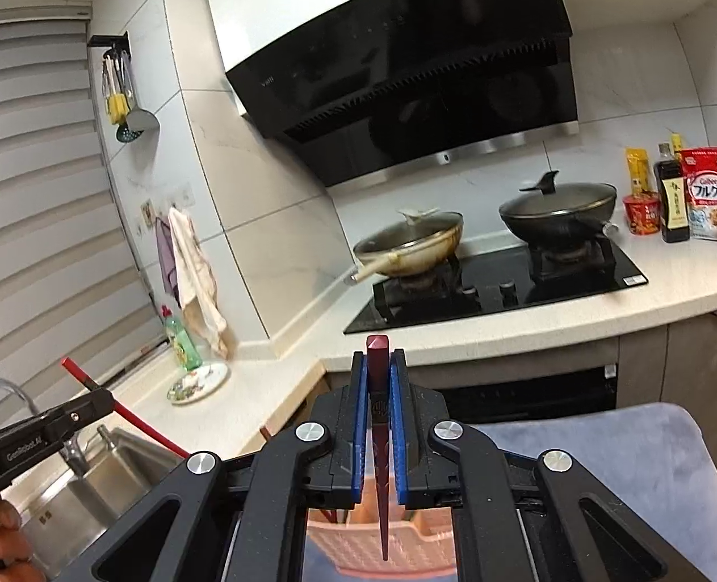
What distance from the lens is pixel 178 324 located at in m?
1.016

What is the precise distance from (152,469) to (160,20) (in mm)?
1153

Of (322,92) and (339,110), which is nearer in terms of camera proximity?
(322,92)

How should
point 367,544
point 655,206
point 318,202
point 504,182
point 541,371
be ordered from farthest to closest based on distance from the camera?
point 318,202
point 504,182
point 655,206
point 541,371
point 367,544

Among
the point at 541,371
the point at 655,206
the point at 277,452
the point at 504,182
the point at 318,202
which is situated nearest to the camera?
the point at 277,452

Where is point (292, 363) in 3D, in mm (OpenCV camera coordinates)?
(-167, 182, 860)

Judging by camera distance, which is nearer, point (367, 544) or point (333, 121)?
point (367, 544)

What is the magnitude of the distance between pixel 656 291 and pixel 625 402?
263 millimetres

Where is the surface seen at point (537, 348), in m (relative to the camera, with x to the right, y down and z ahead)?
(0.348, 0.115, 0.619)

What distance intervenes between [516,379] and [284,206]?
32.00 inches

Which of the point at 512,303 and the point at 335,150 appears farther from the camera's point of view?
the point at 335,150

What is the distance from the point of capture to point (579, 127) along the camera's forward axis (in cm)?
87.3

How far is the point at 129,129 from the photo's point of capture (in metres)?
0.712

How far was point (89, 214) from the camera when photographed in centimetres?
87.6

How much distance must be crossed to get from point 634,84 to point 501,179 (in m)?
0.608

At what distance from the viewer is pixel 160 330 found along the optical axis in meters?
1.074

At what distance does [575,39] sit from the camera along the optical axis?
74.4 cm

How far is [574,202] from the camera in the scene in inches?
26.03

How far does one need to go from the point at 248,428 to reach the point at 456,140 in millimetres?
961

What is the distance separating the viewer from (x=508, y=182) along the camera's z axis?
41.19 inches

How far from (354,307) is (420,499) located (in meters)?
1.026

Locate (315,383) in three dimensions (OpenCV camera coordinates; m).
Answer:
(-0.103, 0.219, 0.811)

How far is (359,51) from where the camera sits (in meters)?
0.716
